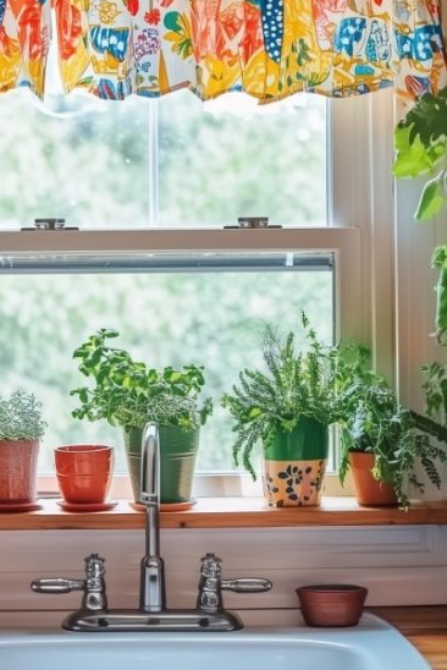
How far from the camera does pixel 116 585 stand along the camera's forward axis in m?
2.71

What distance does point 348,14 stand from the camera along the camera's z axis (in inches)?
106

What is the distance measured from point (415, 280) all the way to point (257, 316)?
0.34 m

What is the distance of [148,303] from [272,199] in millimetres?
345

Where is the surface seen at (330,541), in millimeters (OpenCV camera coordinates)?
(216, 417, 2752)

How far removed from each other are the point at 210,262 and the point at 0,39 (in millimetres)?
634

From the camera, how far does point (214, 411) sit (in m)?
2.87

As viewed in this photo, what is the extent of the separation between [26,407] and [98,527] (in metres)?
0.28

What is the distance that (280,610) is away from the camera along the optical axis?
2.73 metres

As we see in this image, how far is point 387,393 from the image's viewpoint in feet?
8.91

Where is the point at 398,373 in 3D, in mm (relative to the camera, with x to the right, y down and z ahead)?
(363, 79, 2809)

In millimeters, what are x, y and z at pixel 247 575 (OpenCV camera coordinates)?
(47, 484, 2733)

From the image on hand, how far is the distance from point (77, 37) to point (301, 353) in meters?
0.79

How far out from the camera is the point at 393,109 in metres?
2.80

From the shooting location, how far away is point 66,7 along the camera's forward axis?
2.67 metres

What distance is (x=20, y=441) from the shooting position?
2681 millimetres

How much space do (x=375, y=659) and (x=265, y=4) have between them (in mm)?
1287

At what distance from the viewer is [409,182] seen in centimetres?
280
